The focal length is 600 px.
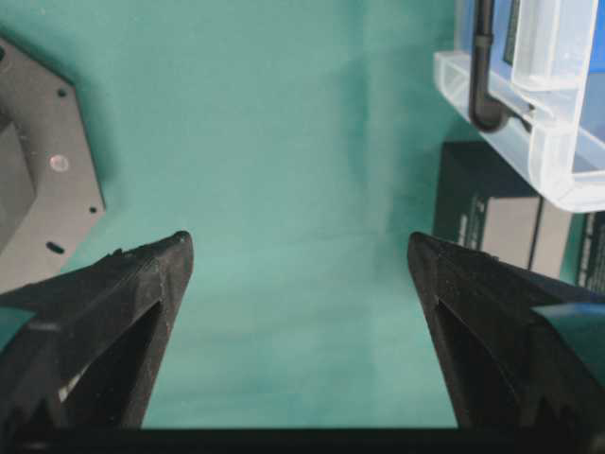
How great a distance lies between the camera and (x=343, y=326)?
0.489 meters

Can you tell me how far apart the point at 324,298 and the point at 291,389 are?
0.317 ft

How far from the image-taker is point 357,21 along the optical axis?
1.231 feet

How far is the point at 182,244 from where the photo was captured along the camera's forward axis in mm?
158

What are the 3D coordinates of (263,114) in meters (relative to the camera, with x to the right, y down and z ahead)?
(-0.020, -0.071, 0.397)

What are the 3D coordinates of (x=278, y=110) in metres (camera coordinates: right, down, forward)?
(-0.010, -0.074, 0.397)

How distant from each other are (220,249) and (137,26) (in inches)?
6.46

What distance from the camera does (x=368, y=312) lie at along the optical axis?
48.5 cm

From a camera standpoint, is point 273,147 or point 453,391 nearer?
point 453,391

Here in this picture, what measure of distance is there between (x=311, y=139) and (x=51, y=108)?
167 millimetres

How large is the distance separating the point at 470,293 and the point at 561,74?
0.525 ft

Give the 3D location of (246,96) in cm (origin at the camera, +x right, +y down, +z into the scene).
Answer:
(-3.0, -8.2, 39.0)

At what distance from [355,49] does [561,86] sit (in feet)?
0.548

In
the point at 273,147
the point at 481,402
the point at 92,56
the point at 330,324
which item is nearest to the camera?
the point at 481,402

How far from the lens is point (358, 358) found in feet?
1.666

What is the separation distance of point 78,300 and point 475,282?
74 millimetres

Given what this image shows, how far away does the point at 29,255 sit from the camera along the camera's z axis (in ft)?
1.361

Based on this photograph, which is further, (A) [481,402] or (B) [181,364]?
(B) [181,364]

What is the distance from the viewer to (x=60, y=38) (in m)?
0.360

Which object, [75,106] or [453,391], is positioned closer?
[453,391]

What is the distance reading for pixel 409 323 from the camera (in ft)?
1.628

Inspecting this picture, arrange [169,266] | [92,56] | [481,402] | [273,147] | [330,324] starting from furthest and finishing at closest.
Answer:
[330,324], [273,147], [92,56], [169,266], [481,402]

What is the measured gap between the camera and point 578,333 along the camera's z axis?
92mm
